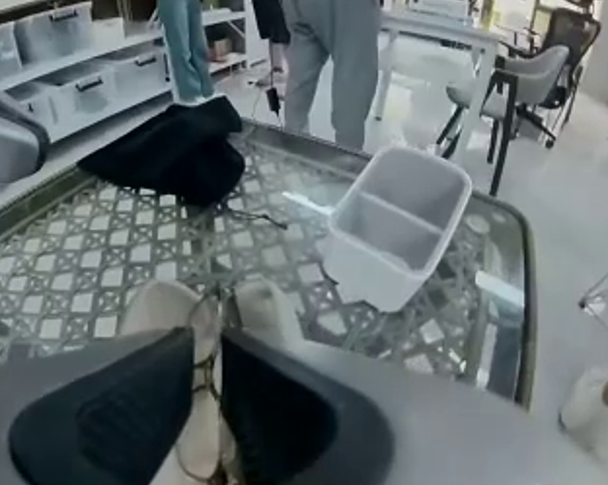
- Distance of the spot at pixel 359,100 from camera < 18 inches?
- Nope
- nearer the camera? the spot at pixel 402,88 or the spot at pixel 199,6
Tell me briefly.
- The spot at pixel 199,6.
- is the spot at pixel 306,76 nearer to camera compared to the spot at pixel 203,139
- Nope
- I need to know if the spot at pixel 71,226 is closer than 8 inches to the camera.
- Nope
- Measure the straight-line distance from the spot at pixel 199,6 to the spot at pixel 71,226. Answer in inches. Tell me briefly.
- approx 81.2 inches
